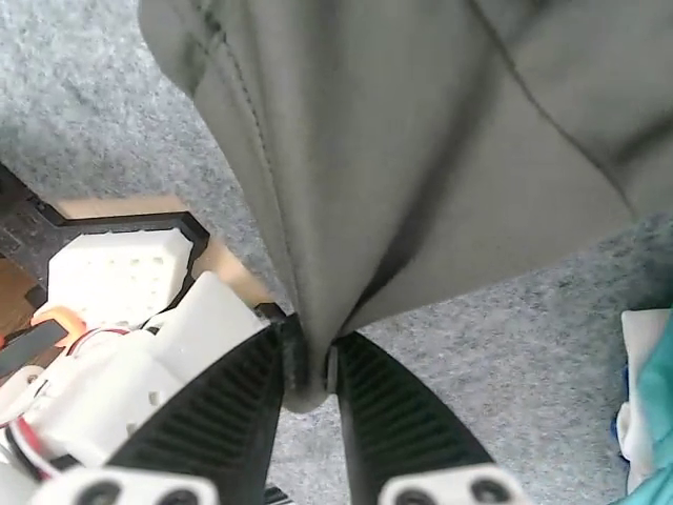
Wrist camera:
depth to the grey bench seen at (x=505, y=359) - 8.0 inches.
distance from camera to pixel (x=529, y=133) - 5.6 inches.
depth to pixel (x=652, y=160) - 5.6 inches.
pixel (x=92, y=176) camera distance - 7.4 inches.
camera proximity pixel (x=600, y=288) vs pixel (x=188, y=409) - Pixel (x=188, y=409).
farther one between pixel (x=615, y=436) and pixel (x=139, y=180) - Pixel (x=615, y=436).
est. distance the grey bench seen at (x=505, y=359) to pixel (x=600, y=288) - 1.9 inches.
